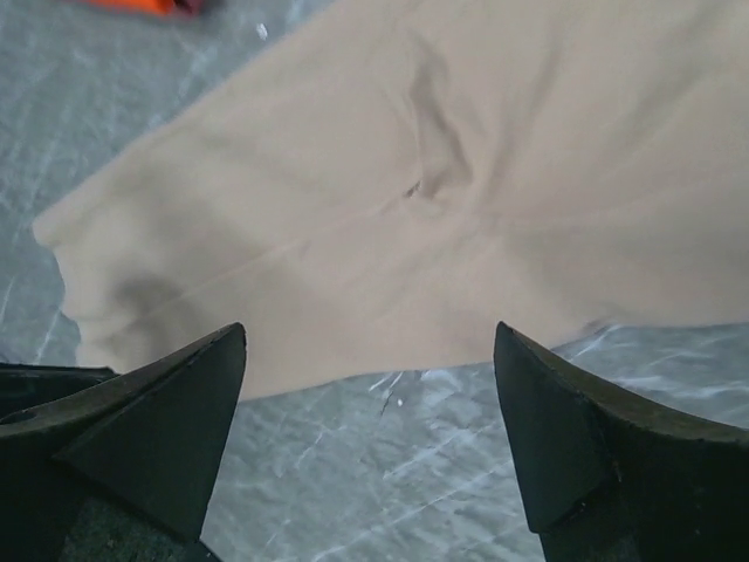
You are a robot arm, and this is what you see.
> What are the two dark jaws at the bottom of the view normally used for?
They are normally used for gripping and picking things up.
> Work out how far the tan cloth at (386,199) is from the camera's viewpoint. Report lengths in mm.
Approx. 274 mm
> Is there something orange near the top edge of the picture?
Yes, part of an orange object shows near the top left corner.
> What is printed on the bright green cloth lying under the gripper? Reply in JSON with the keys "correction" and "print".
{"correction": "The cloth is beige, not bright green.", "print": "No print is visible; it looks plain."}
